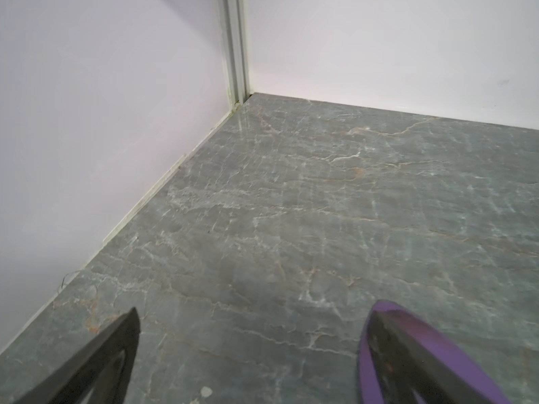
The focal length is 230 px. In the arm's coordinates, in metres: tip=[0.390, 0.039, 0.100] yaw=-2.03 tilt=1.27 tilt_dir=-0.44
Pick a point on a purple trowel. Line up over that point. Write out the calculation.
Purple trowel: at (365, 367)
Spot straight below the gripper: (256, 374)
Gap right in the picture: about 0.071 m
Gap up in the picture: about 0.001 m
Picture right, in the arm's axes = (cos(yaw), sin(yaw)) = (cos(-2.03), sin(-2.03)) = (-0.443, -0.896)
Picture up, in the arm's axes = (-sin(yaw), cos(yaw)) = (0.896, -0.443)
Move = gap right * picture right + gap up * picture up = 0.071 * (-0.443, -0.896) + 0.001 * (0.896, -0.443) = (-0.031, -0.064) m
Goal = tip + move = (0.390, 0.039) + (-0.031, -0.064) = (0.359, -0.025) m
Distance to move = sqrt((-0.031)^2 + (-0.064)^2) = 0.071 m
Already lined up (within 0.02 m)? 0.071 >= 0.02, so no
